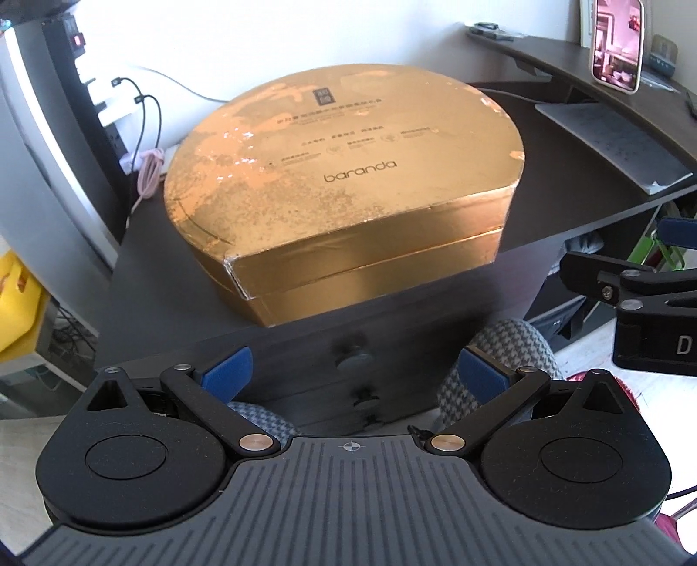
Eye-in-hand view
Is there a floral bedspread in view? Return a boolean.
False

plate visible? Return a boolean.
False

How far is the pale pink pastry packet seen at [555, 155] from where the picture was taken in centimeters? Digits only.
Pale pink pastry packet not visible

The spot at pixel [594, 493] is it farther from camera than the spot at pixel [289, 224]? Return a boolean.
False

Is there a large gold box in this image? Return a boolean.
True

